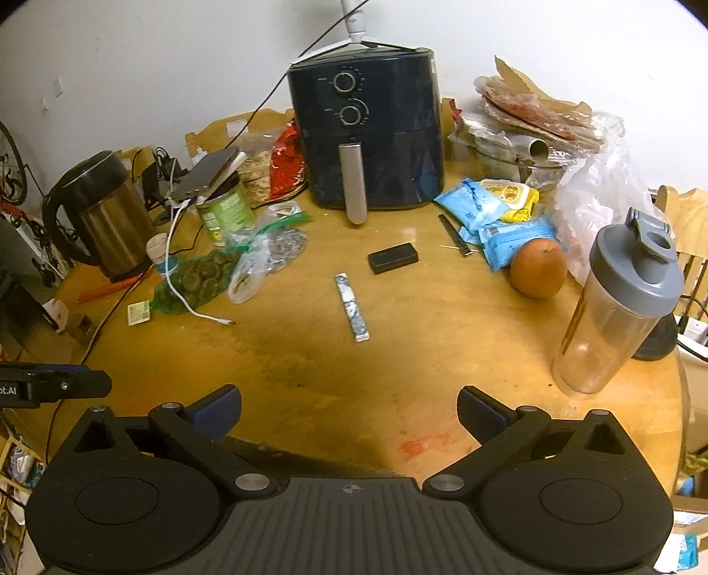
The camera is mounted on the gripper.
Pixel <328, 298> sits 0.45 m from the camera.
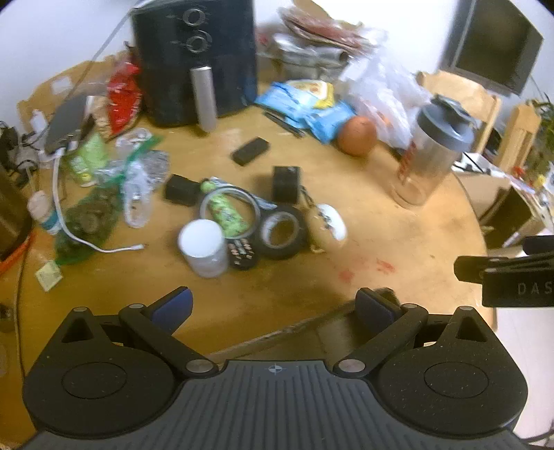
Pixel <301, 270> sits 0.34 m from the camera.
